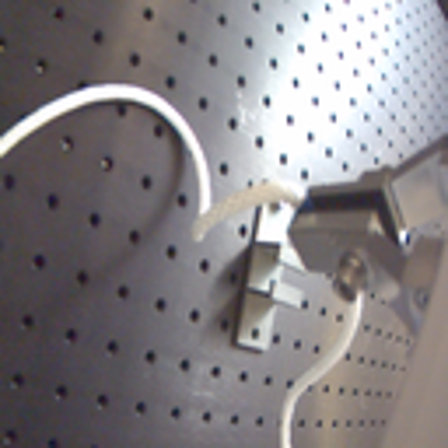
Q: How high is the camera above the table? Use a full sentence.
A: The camera is 19.9 cm above the table.
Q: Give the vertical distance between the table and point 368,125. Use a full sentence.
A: Measured up from the table, point 368,125 is at 0.0 cm.
